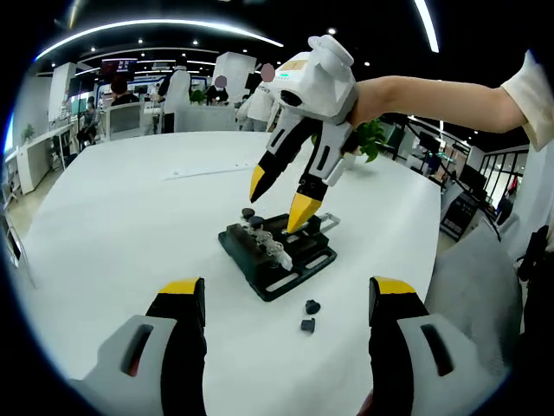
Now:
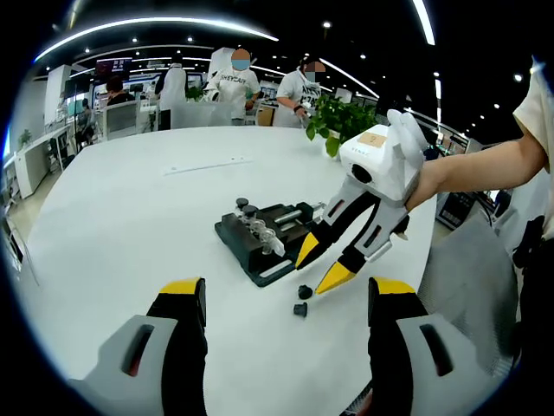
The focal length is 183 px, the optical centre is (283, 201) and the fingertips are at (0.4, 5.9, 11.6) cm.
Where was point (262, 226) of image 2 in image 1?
[269, 239]
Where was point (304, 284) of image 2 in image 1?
[311, 299]
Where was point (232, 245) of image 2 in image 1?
[237, 257]
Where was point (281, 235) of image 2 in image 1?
[289, 248]
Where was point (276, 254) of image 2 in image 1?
[283, 268]
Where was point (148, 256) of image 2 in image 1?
[148, 263]
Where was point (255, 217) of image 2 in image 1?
[262, 229]
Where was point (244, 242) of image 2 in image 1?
[250, 255]
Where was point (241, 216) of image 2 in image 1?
[246, 227]
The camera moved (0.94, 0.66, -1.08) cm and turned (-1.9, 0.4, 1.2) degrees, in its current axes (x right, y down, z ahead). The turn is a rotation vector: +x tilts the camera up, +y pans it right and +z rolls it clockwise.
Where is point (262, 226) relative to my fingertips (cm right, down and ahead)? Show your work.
Same point in image 1: (269, 239)
Lens distortion: small
Corrected for the turn = (269, 239) rotated by (1.9, -0.4, -1.2) degrees = (269, 233)
Disparity in x = 269 − 262 = 7 px, too small to triangulate
Depth ≈ 24.3 cm
Right of the camera = (x − centre x) × depth ÷ focal length = (262 − 283) × 24.3 ÷ 183 = -2.8 cm
Down from the camera = (y − centre y) × depth ÷ focal length = (226 − 201) × 24.3 ÷ 183 = 3.3 cm
Offset = (right, down, depth) − fingertips = (-2.8, 3.3, 24.3) − (0.4, 5.9, 11.6) = (-3.2, -2.6, 12.7) cm
Would the fingertips close on that exact spot? no
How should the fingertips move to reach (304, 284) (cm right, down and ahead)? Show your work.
Same point in image 1: (311, 299)
Lens distortion: too large to triangulate
Depth ≈ 22.0 cm
Right of the camera ≈ 2.8 cm
Down from the camera ≈ 10.9 cm
Offset = (right, down, depth) − fingertips = (2.8, 10.9, 22.0) − (0.4, 5.9, 11.6) = (2.4, 5.0, 10.4) cm
Would the fingertips close on that exact spot? no
